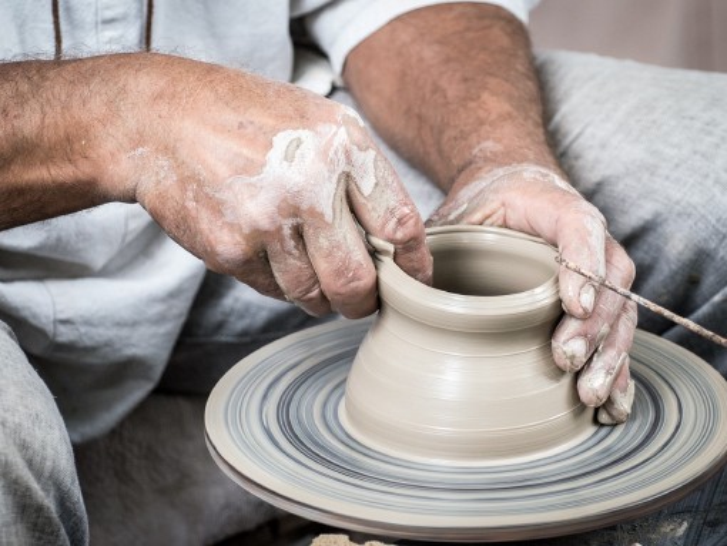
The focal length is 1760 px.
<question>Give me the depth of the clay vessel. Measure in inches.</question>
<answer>32.1</answer>
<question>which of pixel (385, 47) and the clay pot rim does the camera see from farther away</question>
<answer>pixel (385, 47)</answer>
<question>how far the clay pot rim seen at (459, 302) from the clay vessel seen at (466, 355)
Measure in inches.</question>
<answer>1.1</answer>
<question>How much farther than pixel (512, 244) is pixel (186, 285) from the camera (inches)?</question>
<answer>6.2</answer>
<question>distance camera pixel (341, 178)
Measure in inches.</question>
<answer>31.8</answer>
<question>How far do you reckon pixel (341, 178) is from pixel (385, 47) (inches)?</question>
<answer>13.5</answer>
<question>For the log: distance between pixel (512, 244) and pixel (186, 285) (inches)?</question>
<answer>9.3</answer>
